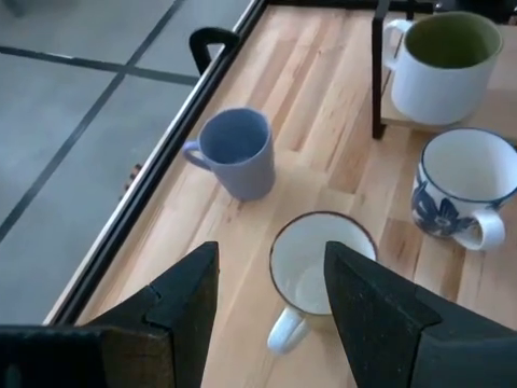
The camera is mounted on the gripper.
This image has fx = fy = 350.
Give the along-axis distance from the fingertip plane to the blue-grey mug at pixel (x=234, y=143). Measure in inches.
14.2

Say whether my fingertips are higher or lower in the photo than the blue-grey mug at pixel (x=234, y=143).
lower

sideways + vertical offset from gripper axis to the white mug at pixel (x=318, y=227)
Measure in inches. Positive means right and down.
(2.2, 3.2)

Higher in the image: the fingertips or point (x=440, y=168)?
point (x=440, y=168)

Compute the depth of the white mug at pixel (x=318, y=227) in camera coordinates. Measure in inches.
12.6

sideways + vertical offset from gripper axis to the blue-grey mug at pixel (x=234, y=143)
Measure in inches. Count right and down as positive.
(-1.0, 1.4)

